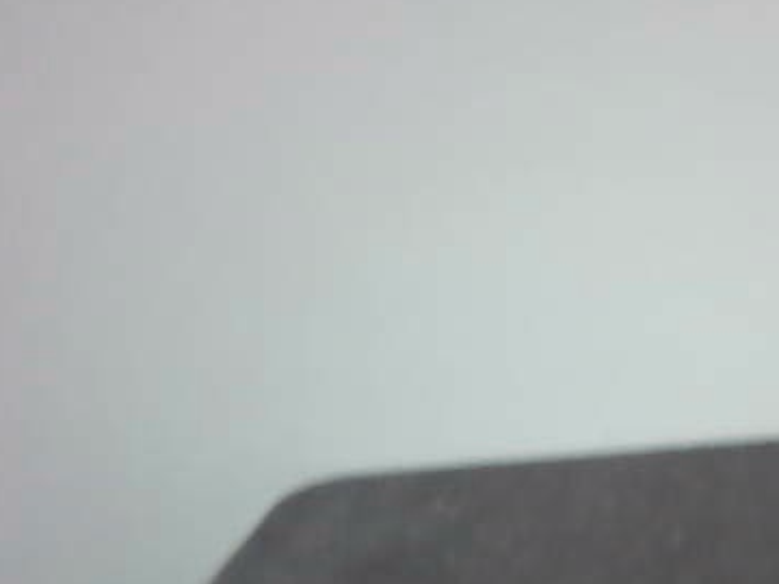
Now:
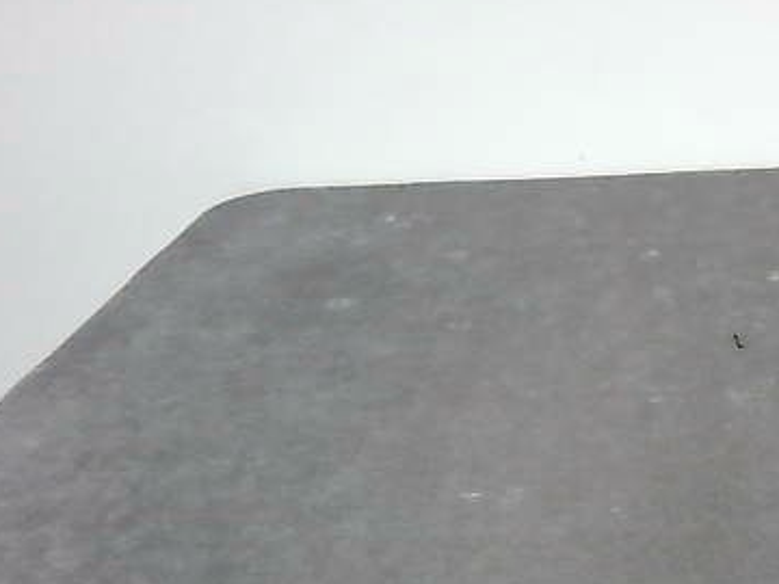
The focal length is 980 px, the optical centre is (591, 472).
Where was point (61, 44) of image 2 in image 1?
[156, 371]
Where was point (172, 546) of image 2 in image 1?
out of view
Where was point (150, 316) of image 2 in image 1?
out of view
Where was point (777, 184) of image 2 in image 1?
out of view
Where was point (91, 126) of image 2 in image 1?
[179, 436]
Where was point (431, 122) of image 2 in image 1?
[476, 417]
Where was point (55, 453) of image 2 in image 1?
out of view
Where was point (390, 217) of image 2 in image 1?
[441, 505]
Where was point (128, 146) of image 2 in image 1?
[210, 450]
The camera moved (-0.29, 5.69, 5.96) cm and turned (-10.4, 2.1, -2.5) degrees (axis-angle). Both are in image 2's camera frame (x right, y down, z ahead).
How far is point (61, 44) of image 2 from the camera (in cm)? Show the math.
Match in image 1: (156, 371)
Lens distortion: small
With the camera's turn undone = (156, 371) rotated by (10.4, -2.1, 2.5) degrees = (103, 161)
Parallax in y = 161 - 44 = 117 px
Pixels from centre = 161 - 472 = -311 px
Depth = (focal length * move down - pixels from centre * move ahead) / parallax = (980 * 5.69 - (-311) * 5.96) / 117 = (5576.2 - (-1853.56)) / 117 = 7429.76 / 117 = 63.5 cm
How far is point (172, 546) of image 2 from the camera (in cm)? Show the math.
Match in image 1: out of view, so can't triangulate
Depth ≈ 35.1 cm
